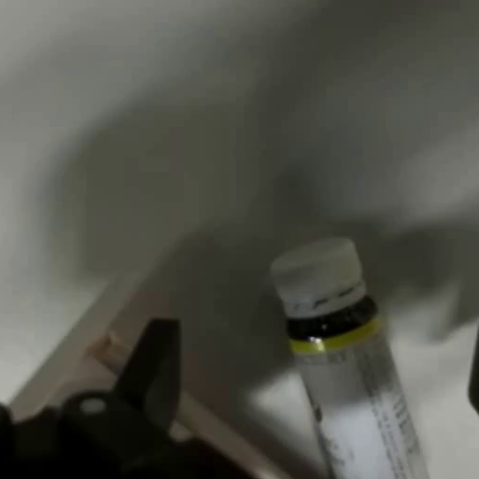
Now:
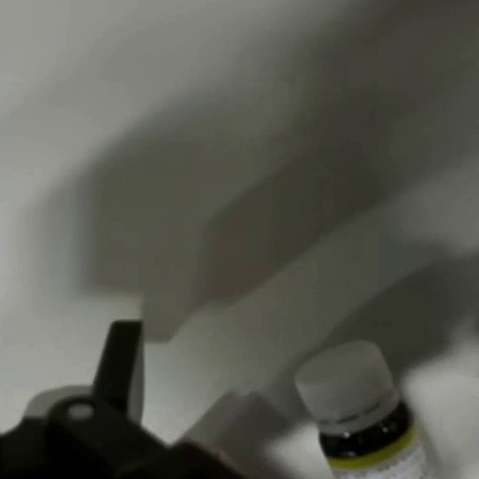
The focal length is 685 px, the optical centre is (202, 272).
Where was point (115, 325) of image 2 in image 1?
on the gripper
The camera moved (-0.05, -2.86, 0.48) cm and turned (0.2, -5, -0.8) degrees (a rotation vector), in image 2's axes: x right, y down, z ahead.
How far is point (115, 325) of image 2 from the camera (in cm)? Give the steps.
In image 1: it moves with the camera, so can't triangulate
Estimated depth ≈ 15.1 cm
